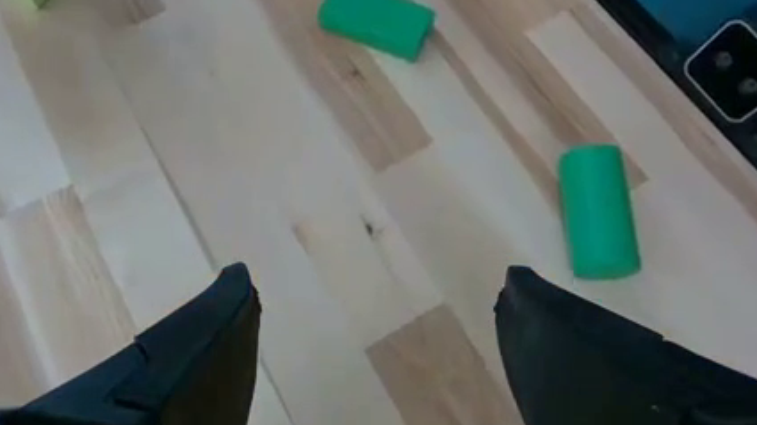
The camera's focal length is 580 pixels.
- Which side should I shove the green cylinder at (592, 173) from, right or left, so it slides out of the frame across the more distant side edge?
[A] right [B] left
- [A]
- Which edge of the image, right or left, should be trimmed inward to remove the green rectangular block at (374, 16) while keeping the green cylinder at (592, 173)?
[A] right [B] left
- [B]
